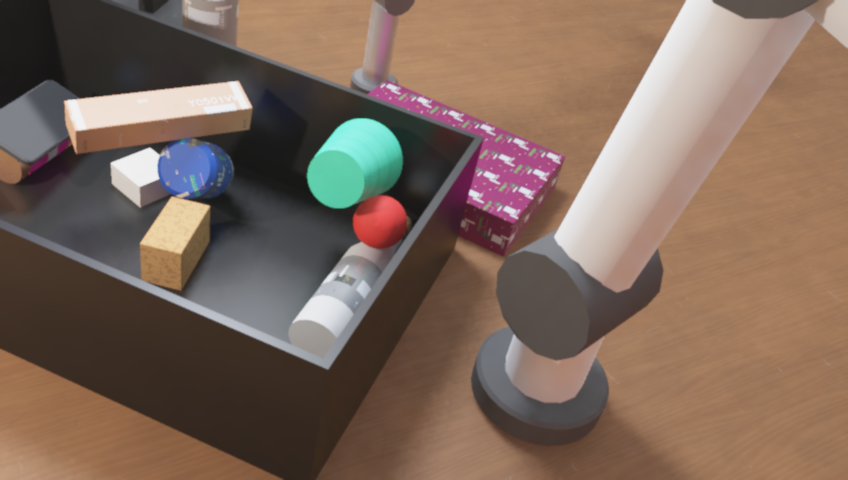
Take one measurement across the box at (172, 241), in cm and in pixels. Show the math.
True size: about 6.4 cm
Edge pixels: (150, 228), (199, 257)
Apparent size = sqrt((199 - 150)^2 + (257 - 228)^2) = 57 px
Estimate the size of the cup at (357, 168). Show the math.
True size: about 8.3 cm
Edge pixels: (329, 140), (381, 192)
Apparent size = sqrt((381 - 329)^2 + (192 - 140)^2) = 74 px
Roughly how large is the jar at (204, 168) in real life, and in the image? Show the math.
True size: about 9.0 cm
Edge pixels: (157, 168), (232, 168)
Apparent size = 232 - 157 = 75 px
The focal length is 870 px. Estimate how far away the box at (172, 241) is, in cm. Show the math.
Depth = focal length * true size / apparent size = 870 * 6.4 / 57 = 97.7 cm
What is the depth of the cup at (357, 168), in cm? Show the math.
Depth = focal length * true size / apparent size = 870 * 8.3 / 74 = 97.6 cm
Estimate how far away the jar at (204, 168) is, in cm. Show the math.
Depth = focal length * true size / apparent size = 870 * 9.0 / 75 = 104.4 cm
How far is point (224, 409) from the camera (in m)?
0.774
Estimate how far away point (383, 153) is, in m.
0.953
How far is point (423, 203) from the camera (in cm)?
106.6
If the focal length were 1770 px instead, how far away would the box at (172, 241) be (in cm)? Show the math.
Depth = focal length * true size / apparent size = 1770 * 6.4 / 57 = 198.7 cm
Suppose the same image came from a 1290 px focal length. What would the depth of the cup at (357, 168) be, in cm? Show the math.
Depth = focal length * true size / apparent size = 1290 * 8.3 / 74 = 144.7 cm
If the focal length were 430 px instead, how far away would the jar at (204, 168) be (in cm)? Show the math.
Depth = focal length * true size / apparent size = 430 * 9.0 / 75 = 51.6 cm
